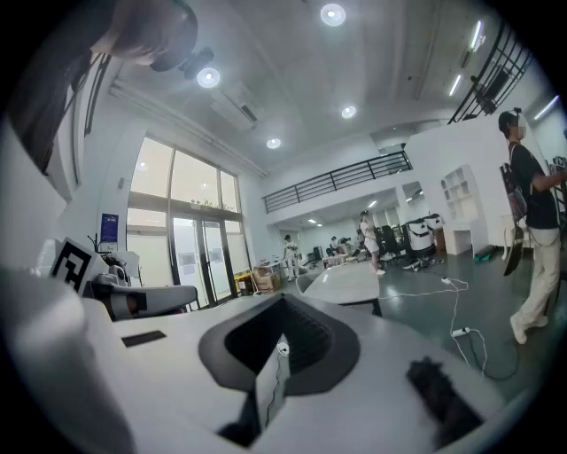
Prompt: From this vantage point, how far off is the surface at (282, 284)? (in m) Just the number.
Response: 4.47

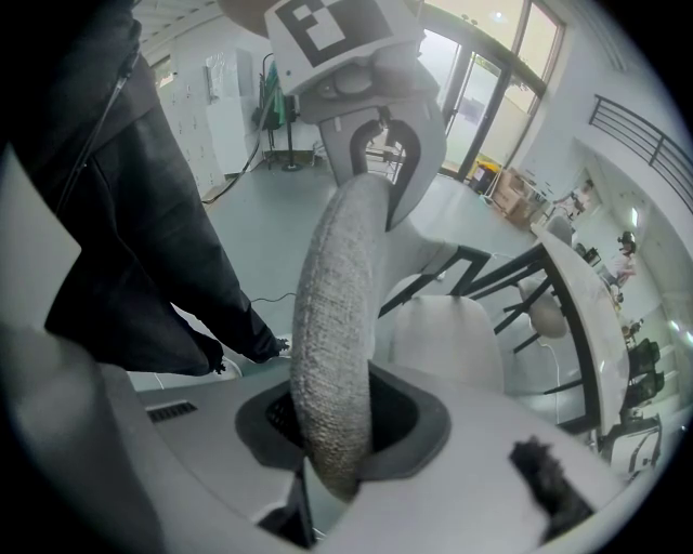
Prompt: From this vantage point, how far off is the surface at (433, 218)? (in m) Just the number.
Response: 1.73

